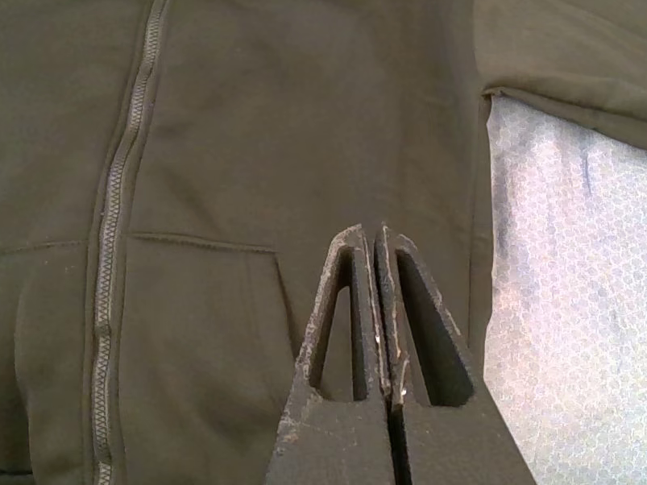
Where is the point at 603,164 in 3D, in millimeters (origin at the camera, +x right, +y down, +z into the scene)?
(192, -53, 354)

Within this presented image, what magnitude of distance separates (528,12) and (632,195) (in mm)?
153

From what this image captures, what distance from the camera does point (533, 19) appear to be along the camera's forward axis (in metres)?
0.381

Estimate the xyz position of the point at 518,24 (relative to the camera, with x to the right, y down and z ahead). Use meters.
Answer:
(0.141, -0.157, 0.376)

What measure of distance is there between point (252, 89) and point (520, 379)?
257 mm

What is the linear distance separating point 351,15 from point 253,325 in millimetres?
234

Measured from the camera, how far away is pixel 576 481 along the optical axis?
0.286 metres

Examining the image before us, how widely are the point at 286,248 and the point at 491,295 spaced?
125 millimetres

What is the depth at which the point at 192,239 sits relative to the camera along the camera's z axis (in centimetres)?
31.5

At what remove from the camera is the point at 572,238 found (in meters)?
0.329

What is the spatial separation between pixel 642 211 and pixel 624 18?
156mm

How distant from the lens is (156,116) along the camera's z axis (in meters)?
0.353

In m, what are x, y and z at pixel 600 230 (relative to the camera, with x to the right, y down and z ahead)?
(0.179, -0.007, 0.333)

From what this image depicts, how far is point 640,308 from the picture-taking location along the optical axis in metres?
0.312

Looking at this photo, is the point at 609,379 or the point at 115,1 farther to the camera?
the point at 115,1

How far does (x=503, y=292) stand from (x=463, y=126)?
4.45 inches

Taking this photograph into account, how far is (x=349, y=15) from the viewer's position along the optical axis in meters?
0.378

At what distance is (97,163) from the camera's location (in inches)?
13.22

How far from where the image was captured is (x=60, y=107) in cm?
35.4
